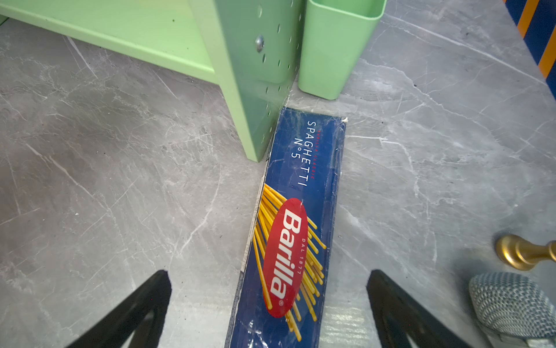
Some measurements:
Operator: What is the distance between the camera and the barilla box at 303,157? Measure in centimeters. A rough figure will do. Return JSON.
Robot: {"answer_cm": 19}
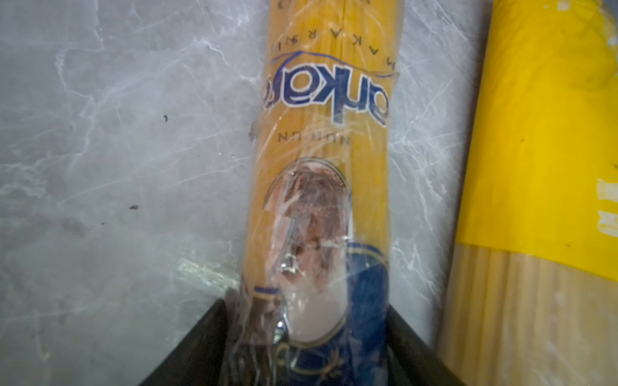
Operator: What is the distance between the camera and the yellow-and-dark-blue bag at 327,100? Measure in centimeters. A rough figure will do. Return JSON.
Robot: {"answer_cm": 8}
